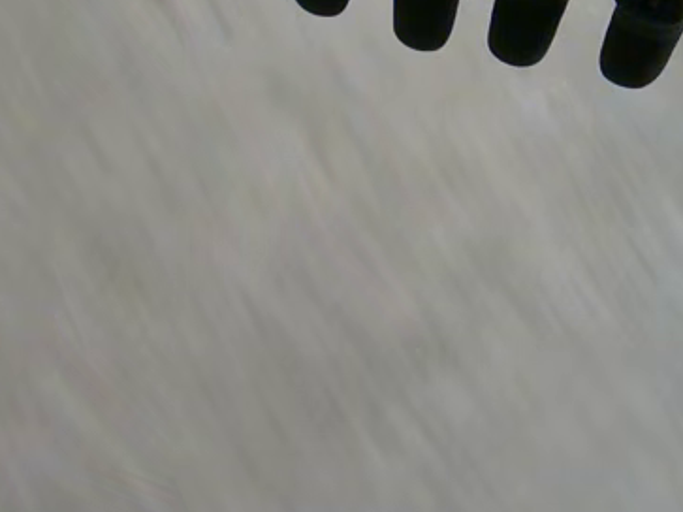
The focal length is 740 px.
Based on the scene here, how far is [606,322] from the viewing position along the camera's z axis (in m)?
0.711

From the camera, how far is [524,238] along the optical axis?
0.693 metres

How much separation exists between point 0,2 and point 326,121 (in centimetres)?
27.4

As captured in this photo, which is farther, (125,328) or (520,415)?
(520,415)

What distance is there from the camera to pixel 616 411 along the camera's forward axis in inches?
27.75

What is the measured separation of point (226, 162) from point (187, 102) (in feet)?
0.191

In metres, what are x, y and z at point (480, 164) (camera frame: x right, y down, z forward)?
(0.124, -0.081, 0.687)

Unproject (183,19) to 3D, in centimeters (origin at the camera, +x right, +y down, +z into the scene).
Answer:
(-13.0, -19.3, 61.6)

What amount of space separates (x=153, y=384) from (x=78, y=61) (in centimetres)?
26.4

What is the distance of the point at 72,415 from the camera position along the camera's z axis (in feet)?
1.826

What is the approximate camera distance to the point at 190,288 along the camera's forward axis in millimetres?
595

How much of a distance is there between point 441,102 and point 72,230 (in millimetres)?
338

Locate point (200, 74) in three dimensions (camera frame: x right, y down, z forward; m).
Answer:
(-0.117, -0.149, 0.616)

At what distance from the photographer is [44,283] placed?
56.0 cm

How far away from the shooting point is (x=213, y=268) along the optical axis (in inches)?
23.71

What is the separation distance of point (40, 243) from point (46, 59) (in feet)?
0.478

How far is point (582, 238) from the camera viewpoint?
0.712 metres

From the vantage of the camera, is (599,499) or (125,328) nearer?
(125,328)

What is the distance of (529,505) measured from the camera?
0.669 metres

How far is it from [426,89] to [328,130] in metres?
0.100

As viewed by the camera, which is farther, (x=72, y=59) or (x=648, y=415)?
(x=648, y=415)
